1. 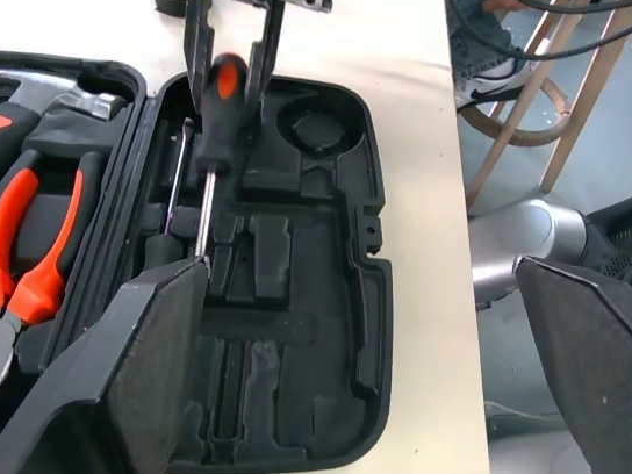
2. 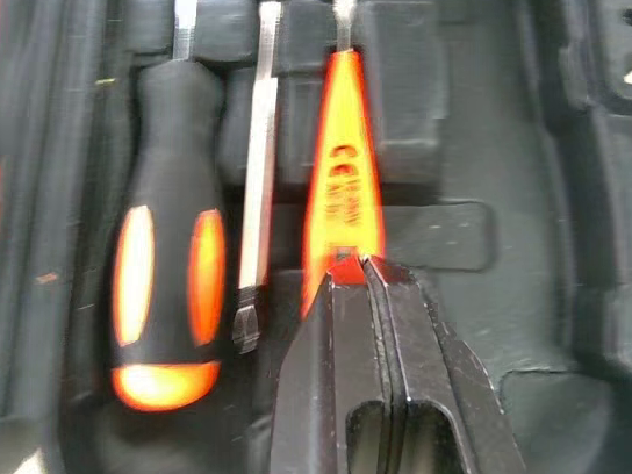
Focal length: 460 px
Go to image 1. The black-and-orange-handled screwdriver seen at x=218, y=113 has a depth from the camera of 25.5 cm.
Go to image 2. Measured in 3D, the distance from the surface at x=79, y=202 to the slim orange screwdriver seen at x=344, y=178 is 5.9 cm.
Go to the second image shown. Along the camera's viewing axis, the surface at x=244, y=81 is 11.7 cm out.
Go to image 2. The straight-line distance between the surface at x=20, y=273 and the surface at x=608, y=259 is 13.0 cm.
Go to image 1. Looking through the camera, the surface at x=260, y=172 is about 25.7 cm away.
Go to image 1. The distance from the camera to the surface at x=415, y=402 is 21.7 cm.
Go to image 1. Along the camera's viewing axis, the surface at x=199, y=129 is 28.0 cm out.
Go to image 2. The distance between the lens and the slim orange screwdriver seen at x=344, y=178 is 10.8 cm.
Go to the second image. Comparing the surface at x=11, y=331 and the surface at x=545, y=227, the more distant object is the surface at x=545, y=227.
